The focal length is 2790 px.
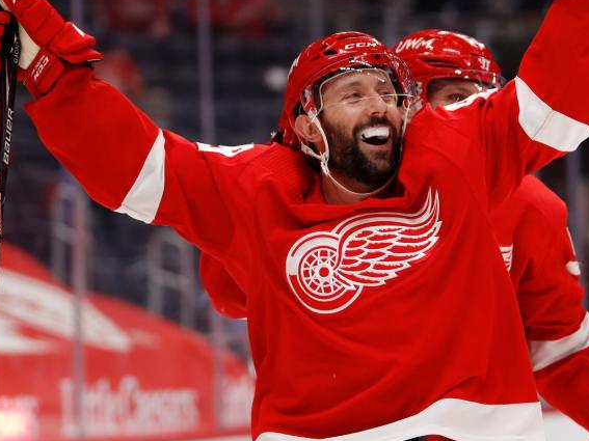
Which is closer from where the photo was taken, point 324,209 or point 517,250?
point 324,209

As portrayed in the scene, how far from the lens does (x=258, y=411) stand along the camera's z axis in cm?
427

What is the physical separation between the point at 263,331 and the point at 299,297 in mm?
153

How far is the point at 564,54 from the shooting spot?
403 centimetres

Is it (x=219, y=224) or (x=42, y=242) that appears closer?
(x=219, y=224)

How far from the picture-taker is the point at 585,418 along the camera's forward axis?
17.5 ft

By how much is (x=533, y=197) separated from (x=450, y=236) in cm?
130

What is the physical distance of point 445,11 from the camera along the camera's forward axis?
633 inches

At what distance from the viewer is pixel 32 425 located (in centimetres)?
871

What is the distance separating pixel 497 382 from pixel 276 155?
610 mm

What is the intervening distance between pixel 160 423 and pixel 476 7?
6472mm

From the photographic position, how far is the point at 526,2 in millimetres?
15910

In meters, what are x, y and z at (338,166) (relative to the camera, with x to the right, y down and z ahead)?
(0.07, -0.08, 4.31)

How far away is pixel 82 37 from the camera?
4.32 meters

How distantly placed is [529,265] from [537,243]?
0.15 feet

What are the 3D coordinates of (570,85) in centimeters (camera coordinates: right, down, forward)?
(40, -20, 405)

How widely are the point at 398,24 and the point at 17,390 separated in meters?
4.94

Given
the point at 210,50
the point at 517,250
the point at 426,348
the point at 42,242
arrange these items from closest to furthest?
the point at 426,348, the point at 517,250, the point at 42,242, the point at 210,50

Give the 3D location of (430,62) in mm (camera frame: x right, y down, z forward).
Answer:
(272, -315, 5571)

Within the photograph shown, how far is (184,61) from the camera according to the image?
11.0 m

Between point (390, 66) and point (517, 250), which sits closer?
point (390, 66)

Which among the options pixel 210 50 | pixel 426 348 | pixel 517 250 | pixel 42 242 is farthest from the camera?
pixel 210 50

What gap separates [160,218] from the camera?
4.44 metres
